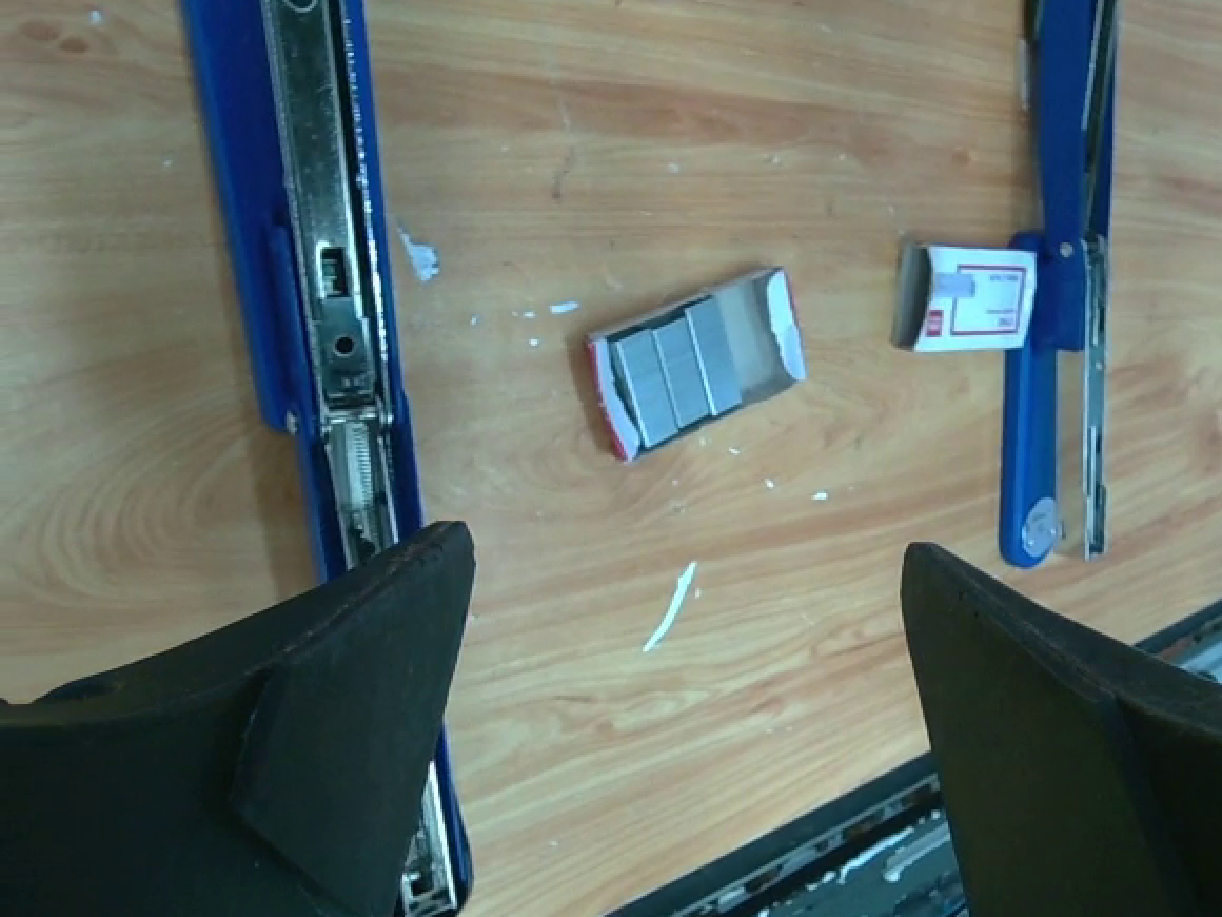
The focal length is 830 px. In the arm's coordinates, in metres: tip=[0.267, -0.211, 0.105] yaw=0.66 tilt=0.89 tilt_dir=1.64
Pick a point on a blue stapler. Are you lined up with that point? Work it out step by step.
Blue stapler: at (274, 13)
Spot straight below the gripper: (486, 465)
Gap right in the picture ≈ -0.054 m
Gap up in the picture ≈ 0.099 m
Picture right, in the arm's axes = (cos(yaw), sin(yaw)) = (cos(0.66), sin(0.66)) = (0.790, 0.613)
Picture up, in the arm's axes = (-sin(yaw), cos(yaw)) = (-0.613, 0.790)
Move = gap right · picture right + gap up · picture up = -0.054 · (0.790, 0.613) + 0.099 · (-0.613, 0.790) = (-0.103, 0.045) m
New position = tip + move = (0.267, -0.211) + (-0.103, 0.045) = (0.164, -0.166) m
Distance to move = √((-0.103)² + 0.045²) = 0.112 m
Lined up (within 0.02 m)? 0.112 ≥ 0.02, so no
